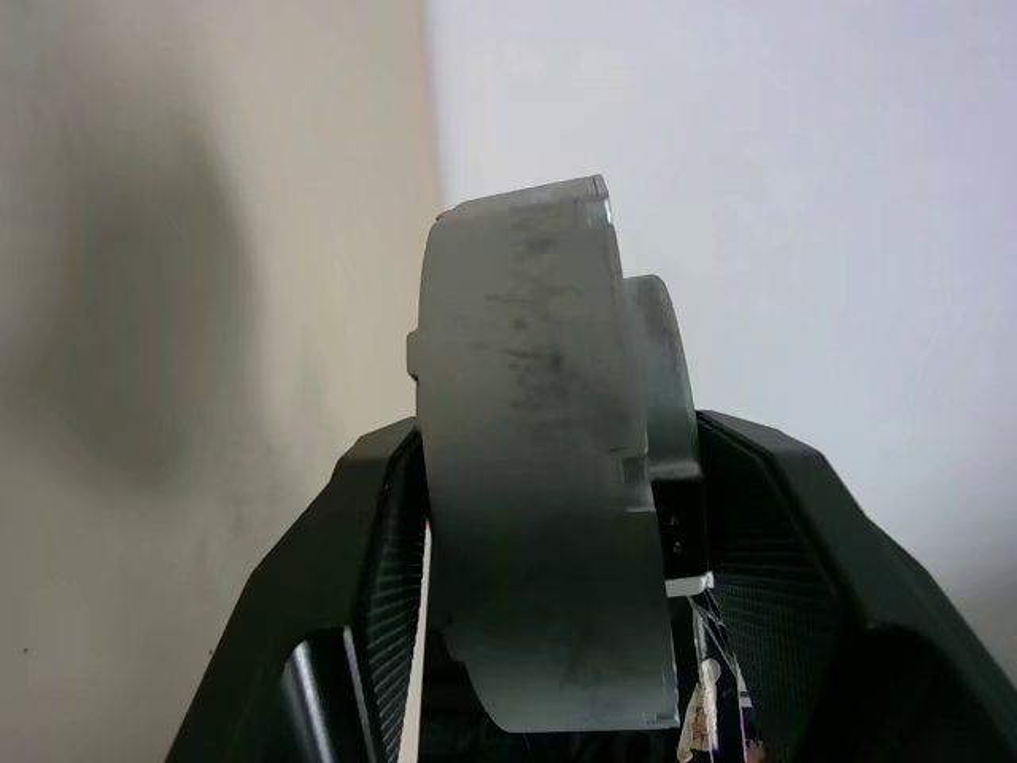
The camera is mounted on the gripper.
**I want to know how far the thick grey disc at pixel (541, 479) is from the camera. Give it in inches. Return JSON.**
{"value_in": 3.1}

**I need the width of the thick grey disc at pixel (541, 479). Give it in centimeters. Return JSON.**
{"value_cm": 2.8}

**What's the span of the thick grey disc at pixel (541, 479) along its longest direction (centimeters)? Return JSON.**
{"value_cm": 8.1}

